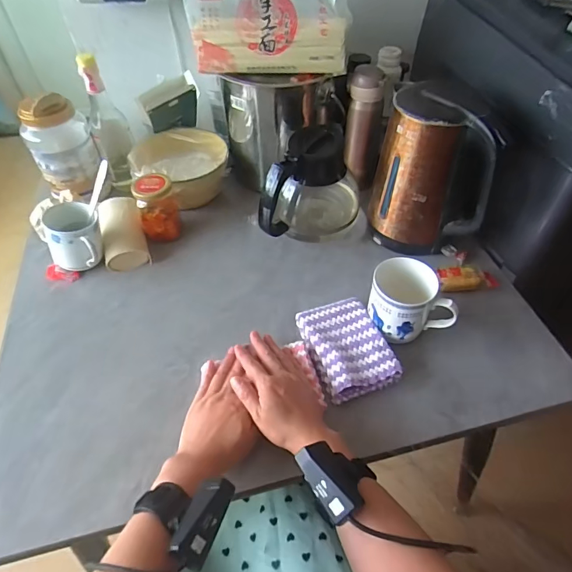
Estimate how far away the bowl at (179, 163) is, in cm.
78.4
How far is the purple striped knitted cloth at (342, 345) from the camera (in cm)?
57.5
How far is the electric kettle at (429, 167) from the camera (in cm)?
64.7
